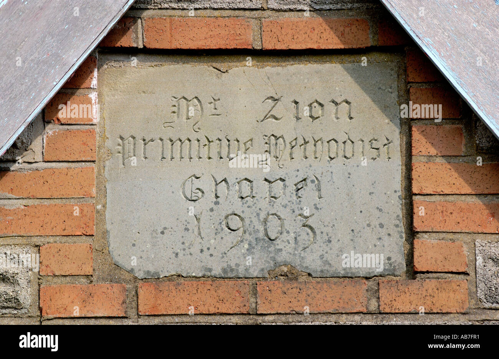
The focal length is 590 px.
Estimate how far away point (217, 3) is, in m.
1.209
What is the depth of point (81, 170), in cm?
119.2
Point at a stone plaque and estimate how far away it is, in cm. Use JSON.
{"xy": [251, 170], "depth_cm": 119.9}
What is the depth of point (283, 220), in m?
1.193
